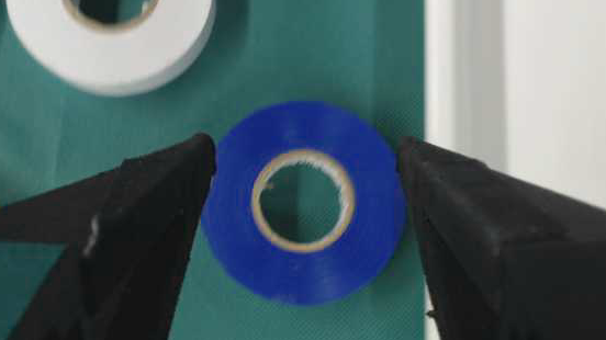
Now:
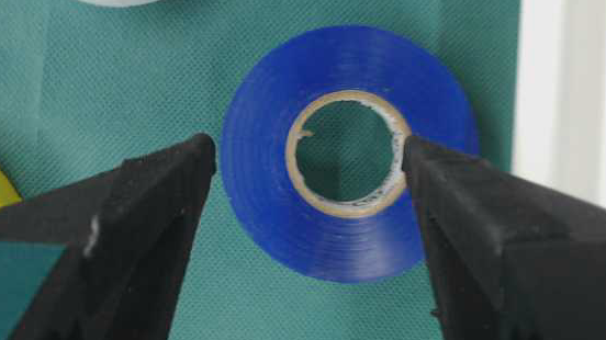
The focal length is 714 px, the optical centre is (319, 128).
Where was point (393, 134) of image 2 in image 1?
[340, 188]
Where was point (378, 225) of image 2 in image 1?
[328, 257]
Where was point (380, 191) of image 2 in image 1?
[331, 233]
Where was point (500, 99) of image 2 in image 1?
hidden
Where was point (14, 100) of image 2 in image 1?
[35, 170]
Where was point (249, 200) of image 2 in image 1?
[223, 239]
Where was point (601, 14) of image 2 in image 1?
[500, 90]
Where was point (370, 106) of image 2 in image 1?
[320, 165]
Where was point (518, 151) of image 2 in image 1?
hidden
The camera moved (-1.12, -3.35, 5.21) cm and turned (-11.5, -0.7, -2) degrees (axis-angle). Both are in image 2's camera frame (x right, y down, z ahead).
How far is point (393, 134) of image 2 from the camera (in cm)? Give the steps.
Same point in image 1: (340, 188)
Lens distortion: small
Without the rotation = (340, 188) rotated by (11.5, 0.7, 2) degrees = (349, 45)
Disparity in y = 45 - 134 = -89 px
Pixels from centre = 45 - 128 = -83 px
Depth = (focal length × move down - pixels from centre × move ahead) / disparity = (714 × (-3.35) - (-83) × 5.21) / (-89) = (-2391.9 - (-432.43)) / (-89) = -1959.47 / (-89) = 22.0 cm
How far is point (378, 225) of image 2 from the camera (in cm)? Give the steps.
Same point in image 1: (328, 257)
Lens distortion: small
Without the rotation = (328, 257) rotated by (11.5, 0.7, 2) degrees = (335, 113)
Disparity in y = 113 - 225 = -112 px
Pixels from centre = 113 - 128 = -15 px
Depth = (focal length × move down - pixels from centre × move ahead) / disparity = (714 × (-3.35) - (-15) × 5.21) / (-112) = (-2391.9 - (-78.15)) / (-112) = -2313.75 / (-112) = 20.7 cm
